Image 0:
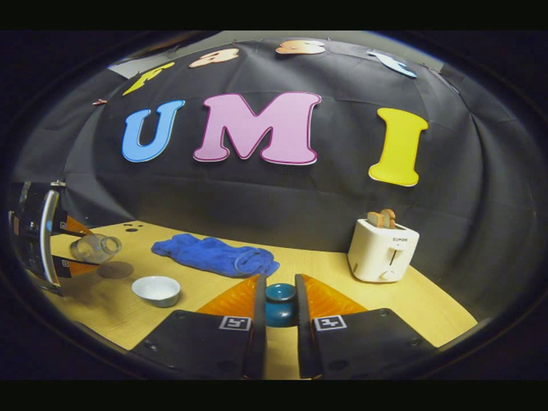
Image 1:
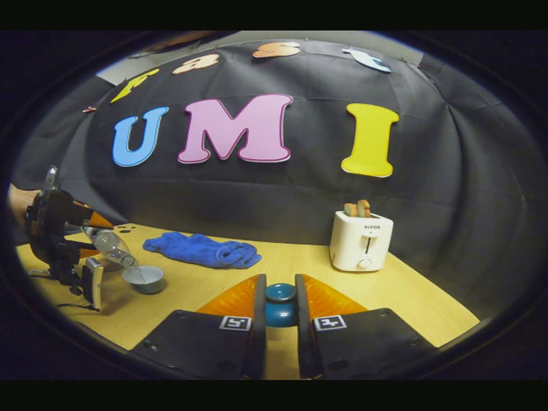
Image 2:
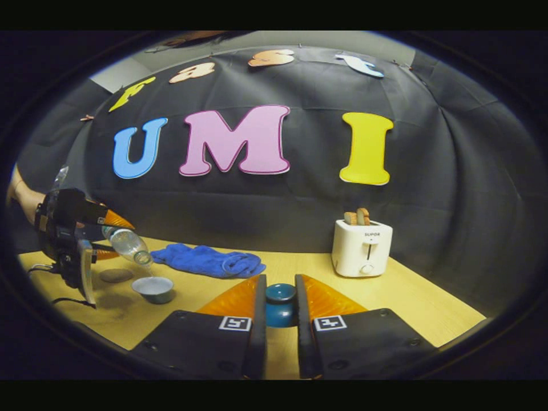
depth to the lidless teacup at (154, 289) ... 23 centimetres
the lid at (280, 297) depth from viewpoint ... 10 centimetres
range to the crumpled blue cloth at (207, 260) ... 42 centimetres
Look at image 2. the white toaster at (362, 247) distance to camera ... 34 centimetres
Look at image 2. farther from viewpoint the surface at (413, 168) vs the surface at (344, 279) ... The surface at (413, 168)
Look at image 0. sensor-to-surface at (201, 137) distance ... 46 centimetres
